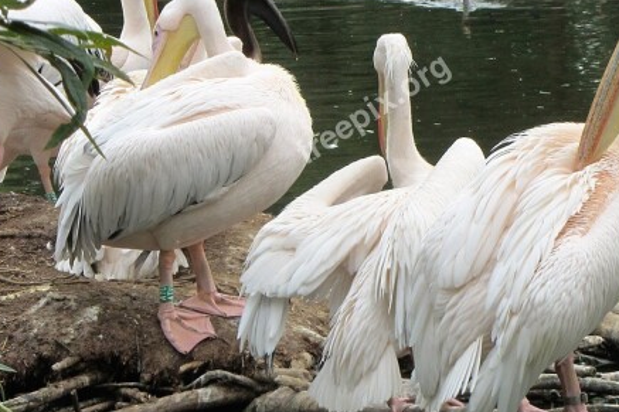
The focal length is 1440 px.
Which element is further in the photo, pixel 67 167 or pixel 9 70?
pixel 9 70

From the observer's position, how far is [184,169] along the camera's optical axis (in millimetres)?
5533

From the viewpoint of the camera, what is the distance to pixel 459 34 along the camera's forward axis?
49.1 feet

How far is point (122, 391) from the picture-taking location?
5329 millimetres

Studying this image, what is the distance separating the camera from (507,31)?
15116mm

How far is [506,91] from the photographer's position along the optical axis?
40.7ft

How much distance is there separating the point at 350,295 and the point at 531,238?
83 cm

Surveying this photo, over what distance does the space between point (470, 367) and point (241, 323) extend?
3.54 feet

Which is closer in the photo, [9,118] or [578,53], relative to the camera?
[9,118]

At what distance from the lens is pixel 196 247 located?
234 inches

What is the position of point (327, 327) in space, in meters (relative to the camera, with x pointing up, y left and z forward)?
(-0.51, -0.08, 6.05)

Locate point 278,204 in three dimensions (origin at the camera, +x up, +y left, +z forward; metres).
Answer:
(0.01, 0.19, 9.06)

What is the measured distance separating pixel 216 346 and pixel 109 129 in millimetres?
962

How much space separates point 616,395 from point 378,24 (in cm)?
1073

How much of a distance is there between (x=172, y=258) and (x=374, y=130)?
520 centimetres

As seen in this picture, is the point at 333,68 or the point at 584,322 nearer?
the point at 584,322

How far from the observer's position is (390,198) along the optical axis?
5064mm

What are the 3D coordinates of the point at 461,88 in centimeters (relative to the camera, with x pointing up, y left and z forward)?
(102, -132, 1247)

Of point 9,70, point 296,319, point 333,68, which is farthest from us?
point 333,68

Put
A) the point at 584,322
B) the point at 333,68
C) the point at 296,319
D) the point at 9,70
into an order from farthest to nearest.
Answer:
1. the point at 333,68
2. the point at 9,70
3. the point at 296,319
4. the point at 584,322

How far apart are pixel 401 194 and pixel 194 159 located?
901 mm

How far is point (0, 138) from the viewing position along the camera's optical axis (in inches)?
291

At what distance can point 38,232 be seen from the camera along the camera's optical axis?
22.0 feet
